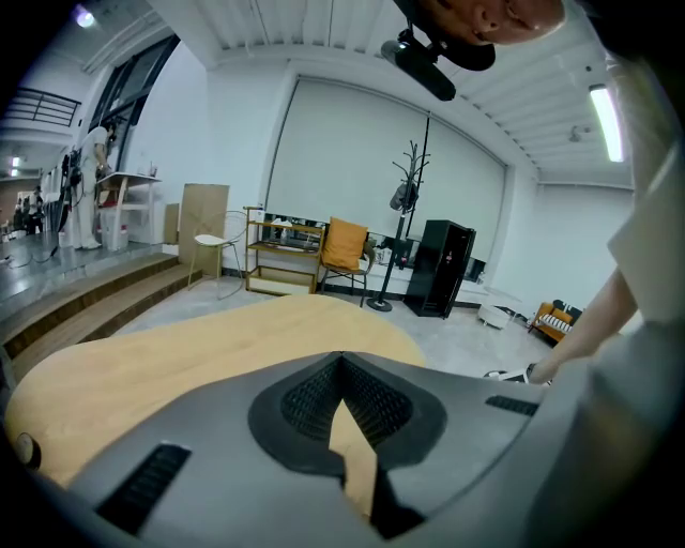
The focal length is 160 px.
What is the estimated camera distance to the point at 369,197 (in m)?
1.77

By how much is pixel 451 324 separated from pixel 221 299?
235.0cm

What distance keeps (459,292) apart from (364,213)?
1.79 meters

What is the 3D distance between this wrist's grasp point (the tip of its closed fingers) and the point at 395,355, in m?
0.34

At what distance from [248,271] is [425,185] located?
2356mm

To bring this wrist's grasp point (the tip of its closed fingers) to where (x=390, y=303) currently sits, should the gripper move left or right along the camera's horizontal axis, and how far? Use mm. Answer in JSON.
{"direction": "right", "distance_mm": 580}

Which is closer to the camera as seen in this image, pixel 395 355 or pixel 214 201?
pixel 395 355

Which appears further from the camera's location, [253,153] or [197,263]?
[197,263]

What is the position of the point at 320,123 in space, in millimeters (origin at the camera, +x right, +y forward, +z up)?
(-231, 1454, 1723)

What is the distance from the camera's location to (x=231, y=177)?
1351 millimetres

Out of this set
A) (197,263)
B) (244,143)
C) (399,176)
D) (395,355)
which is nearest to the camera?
(395,355)

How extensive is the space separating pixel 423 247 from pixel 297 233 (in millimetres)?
1475

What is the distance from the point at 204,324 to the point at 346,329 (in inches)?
14.97

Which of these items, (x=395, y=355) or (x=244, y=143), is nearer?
(x=395, y=355)

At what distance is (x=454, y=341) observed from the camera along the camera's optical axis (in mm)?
1275

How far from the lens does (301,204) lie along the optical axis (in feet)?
5.62

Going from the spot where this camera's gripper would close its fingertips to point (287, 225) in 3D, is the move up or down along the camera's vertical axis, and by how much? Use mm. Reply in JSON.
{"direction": "up", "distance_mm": 467}

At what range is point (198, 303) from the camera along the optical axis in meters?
1.04

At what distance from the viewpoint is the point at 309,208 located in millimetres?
1733

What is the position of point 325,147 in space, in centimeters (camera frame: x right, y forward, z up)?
(-16.7, 154.9, 142.8)

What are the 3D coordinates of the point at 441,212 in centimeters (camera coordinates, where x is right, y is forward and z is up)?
(137.1, 192.0, 83.4)

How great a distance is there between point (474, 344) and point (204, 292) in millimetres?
2633

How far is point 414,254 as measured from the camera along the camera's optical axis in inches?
79.24

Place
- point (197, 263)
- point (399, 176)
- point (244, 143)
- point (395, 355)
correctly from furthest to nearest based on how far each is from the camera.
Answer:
point (399, 176)
point (197, 263)
point (244, 143)
point (395, 355)

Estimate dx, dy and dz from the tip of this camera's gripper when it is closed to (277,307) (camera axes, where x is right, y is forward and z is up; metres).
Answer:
(-0.207, 0.378, -0.055)

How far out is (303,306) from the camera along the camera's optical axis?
0.53 meters

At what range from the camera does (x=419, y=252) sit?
1.78 metres
